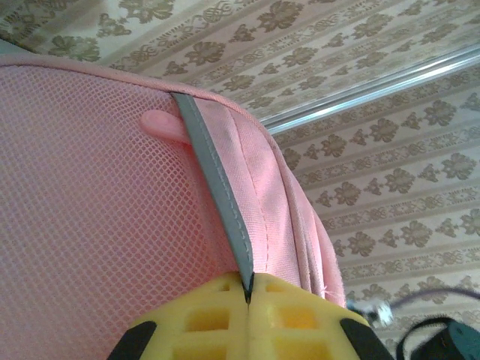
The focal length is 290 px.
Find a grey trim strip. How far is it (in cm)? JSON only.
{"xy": [425, 71], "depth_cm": 73.5}
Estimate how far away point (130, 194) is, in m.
0.117
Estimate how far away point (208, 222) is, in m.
0.114
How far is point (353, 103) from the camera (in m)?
0.811
